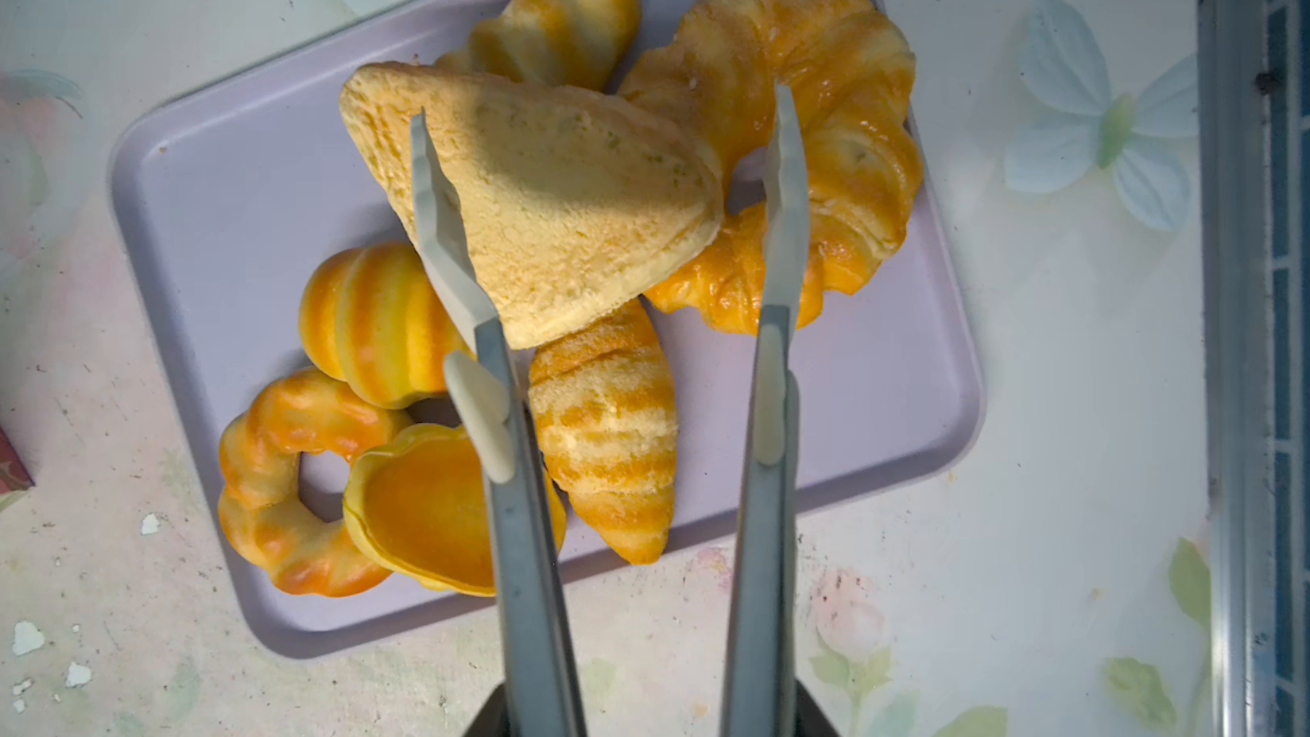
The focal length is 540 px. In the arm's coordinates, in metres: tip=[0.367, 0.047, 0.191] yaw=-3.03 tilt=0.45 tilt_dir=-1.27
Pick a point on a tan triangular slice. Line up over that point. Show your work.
Tan triangular slice: pixel (566, 216)
Spot straight below the gripper: (664, 513)
Offset right in the image ≈ -0.035 m
Offset up in the image ≈ 0.113 m
Image right, in the arm's axes = (cos(yaw), sin(yaw)) = (cos(-3.03), sin(-3.03)) = (-0.994, -0.111)
Image up, in the arm's axes = (-sin(yaw), cos(yaw)) = (0.111, -0.994)
Move = offset right × image right + offset up × image up = -0.035 × (-0.994, -0.111) + 0.113 × (0.111, -0.994) = (0.047, -0.108) m
Goal = tip + move = (0.367, 0.047) + (0.047, -0.108) = (0.414, -0.061) m
Length of the move = √(0.047² + (-0.108)²) = 0.118 m
Lined up before the move (within 0.02 m)? 0.118 ≥ 0.02, so no
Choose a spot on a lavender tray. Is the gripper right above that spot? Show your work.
Lavender tray: pixel (236, 190)
Spot straight below the gripper: (664, 513)
Offset right in the image ≈ -0.220 m
Offset up in the image ≈ 0.149 m
Image right, in the arm's axes = (cos(yaw), sin(yaw)) = (cos(-3.03), sin(-3.03)) = (-0.994, -0.111)
Image up, in the arm's axes = (-sin(yaw), cos(yaw)) = (0.111, -0.994)
Move = offset right × image right + offset up × image up = -0.220 × (-0.994, -0.111) + 0.149 × (0.111, -0.994) = (0.235, -0.124) m
Goal = tip + move = (0.367, 0.047) + (0.235, -0.124) = (0.602, -0.077) m
Length of the move = √(0.235² + (-0.124)²) = 0.266 m
Lined up (within 0.02 m)? 0.266 ≥ 0.02, so no
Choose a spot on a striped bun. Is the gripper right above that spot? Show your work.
Striped bun: pixel (375, 323)
Spot straight below the gripper: (664, 513)
Offset right in the image ≈ -0.115 m
Offset up in the image ≈ 0.078 m
Image right, in the arm's axes = (cos(yaw), sin(yaw)) = (cos(-3.03), sin(-3.03)) = (-0.994, -0.111)
Image up, in the arm's axes = (-sin(yaw), cos(yaw)) = (0.111, -0.994)
Move = offset right × image right + offset up × image up = -0.115 × (-0.994, -0.111) + 0.078 × (0.111, -0.994) = (0.123, -0.065) m
Goal = tip + move = (0.367, 0.047) + (0.123, -0.065) = (0.490, -0.018) m
Length of the move = √(0.123² + (-0.065)²) = 0.139 m
Lined up (within 0.02 m)? 0.139 ≥ 0.02, so no
